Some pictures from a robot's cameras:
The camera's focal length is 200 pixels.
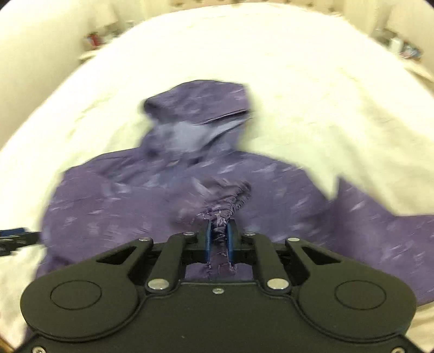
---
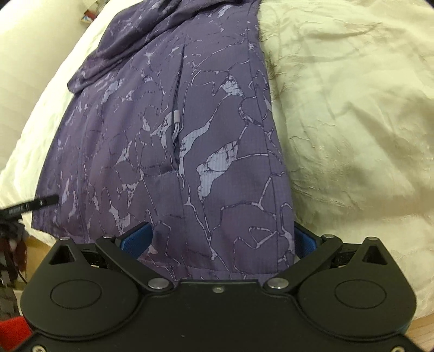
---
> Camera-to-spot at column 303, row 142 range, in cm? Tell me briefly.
12.8 cm, roughly.
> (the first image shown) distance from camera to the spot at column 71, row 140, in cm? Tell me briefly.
The depth is 42.0 cm.
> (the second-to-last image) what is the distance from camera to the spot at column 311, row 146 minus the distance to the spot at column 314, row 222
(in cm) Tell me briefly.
9.0 cm more distance.
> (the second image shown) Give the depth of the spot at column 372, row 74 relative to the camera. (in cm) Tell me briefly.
9.7 cm, roughly.
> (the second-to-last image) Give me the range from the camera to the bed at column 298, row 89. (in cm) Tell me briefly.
About 41.9 cm from the camera.
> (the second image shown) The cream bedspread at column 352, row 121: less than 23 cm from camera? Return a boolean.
true
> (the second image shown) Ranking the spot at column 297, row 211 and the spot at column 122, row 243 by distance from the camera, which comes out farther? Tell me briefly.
The spot at column 297, row 211, it's more distant.
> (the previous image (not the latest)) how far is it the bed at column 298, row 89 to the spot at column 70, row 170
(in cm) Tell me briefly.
53.2 cm
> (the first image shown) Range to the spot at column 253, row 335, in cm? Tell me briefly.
Depth: 3.8 cm.
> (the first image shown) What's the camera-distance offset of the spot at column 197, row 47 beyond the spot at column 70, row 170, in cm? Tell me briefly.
by 30.9 cm
